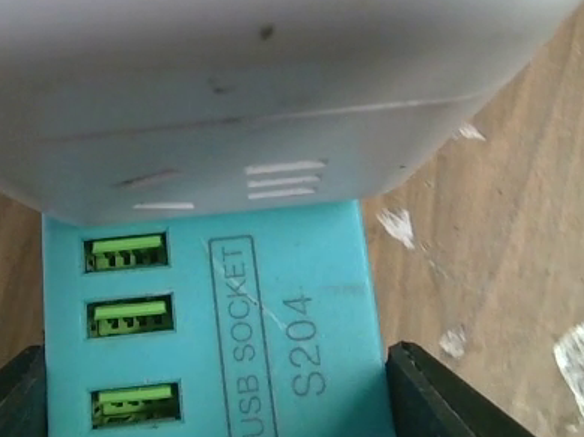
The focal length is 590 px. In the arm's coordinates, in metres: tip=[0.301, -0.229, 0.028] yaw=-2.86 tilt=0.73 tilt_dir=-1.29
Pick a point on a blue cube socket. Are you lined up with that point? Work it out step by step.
Blue cube socket: pixel (216, 353)
Spot straight below the gripper: (227, 382)
Gap right in the image: about -0.002 m
Gap up in the image: about 0.005 m
Image right, in the arm's axes = (cos(yaw), sin(yaw)) = (cos(-2.86), sin(-2.86)) = (-0.961, -0.278)
Image up, in the arm's axes = (-sin(yaw), cos(yaw)) = (0.278, -0.961)
Move = gap right * image right + gap up * image up = -0.002 * (-0.961, -0.278) + 0.005 * (0.278, -0.961) = (0.003, -0.004) m
Target = tip + move = (0.301, -0.229) + (0.003, -0.004) = (0.304, -0.233) m
Distance to move = sqrt(0.003^2 + (-0.004)^2) = 0.005 m
Lined up (within 0.02 m)? 0.005 < 0.02, so yes
